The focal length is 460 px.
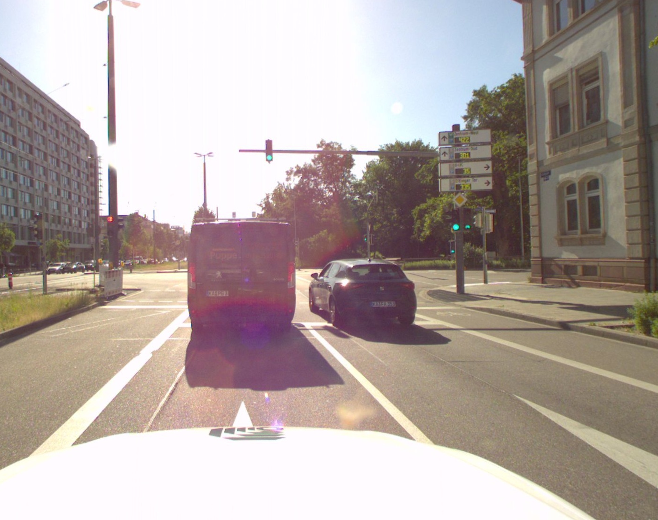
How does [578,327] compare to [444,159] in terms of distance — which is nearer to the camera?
[578,327]

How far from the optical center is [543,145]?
65.6ft

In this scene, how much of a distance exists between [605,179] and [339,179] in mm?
51903

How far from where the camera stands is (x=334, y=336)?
8.56 meters

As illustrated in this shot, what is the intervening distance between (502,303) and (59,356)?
38.5ft

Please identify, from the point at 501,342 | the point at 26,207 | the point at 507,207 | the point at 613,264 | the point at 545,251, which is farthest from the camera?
the point at 26,207

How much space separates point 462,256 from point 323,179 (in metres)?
35.3

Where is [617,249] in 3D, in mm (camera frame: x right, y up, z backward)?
(8946, 337, -16774)

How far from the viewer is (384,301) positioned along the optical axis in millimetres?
9495

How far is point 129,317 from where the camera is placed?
35.6 ft

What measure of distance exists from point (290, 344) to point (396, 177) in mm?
67011

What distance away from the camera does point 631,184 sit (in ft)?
52.6

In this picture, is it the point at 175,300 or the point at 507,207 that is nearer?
the point at 175,300

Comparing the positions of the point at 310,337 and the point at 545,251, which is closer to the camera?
the point at 310,337

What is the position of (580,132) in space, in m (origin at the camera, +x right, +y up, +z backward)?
(8.49, 4.41, -17.98)

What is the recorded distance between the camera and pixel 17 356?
622cm

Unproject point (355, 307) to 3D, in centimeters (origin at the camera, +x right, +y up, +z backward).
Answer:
(42, -94, -945)

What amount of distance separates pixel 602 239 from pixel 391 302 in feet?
36.1

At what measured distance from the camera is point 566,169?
1885cm

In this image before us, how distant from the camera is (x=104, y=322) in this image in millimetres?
9844

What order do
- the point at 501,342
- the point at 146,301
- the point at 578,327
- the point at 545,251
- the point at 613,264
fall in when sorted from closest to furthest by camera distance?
the point at 501,342 → the point at 578,327 → the point at 146,301 → the point at 613,264 → the point at 545,251

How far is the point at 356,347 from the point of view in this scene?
764 cm

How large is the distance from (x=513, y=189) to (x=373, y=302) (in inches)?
1928
